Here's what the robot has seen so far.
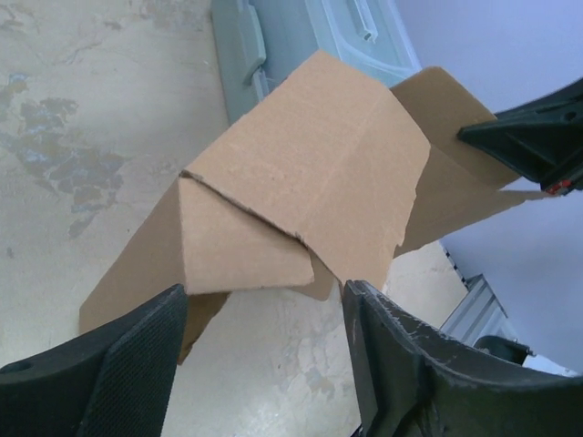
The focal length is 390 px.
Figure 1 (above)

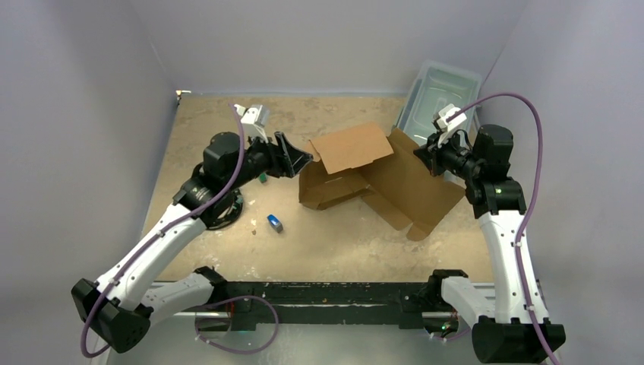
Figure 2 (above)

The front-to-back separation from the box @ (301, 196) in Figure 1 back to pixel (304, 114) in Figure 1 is 1.6 in.
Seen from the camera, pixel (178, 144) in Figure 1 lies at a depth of 20.4 in.
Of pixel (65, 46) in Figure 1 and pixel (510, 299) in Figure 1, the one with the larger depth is pixel (510, 299) in Figure 1.
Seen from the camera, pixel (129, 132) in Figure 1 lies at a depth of 19.1 in.
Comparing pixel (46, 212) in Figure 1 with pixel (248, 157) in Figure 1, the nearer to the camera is pixel (248, 157) in Figure 1.
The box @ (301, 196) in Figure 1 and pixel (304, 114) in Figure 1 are 2.6 in apart.
